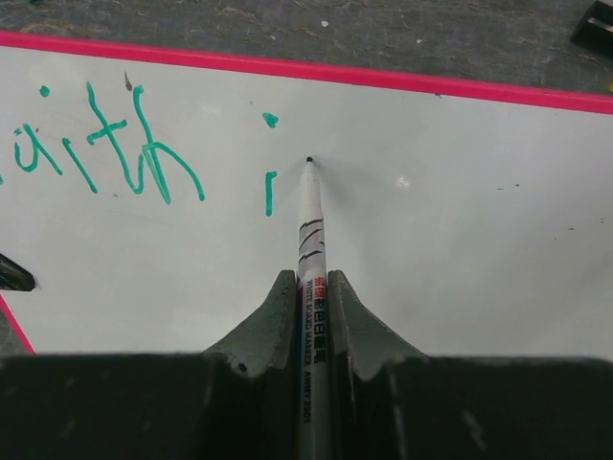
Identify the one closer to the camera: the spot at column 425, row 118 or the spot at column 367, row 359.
The spot at column 367, row 359
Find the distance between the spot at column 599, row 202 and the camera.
About 16.8cm
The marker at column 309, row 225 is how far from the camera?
About 15.0cm
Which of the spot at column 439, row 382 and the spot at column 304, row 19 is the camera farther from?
The spot at column 304, row 19
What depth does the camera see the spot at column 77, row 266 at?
About 26.3cm
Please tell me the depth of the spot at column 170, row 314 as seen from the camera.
About 27.1cm
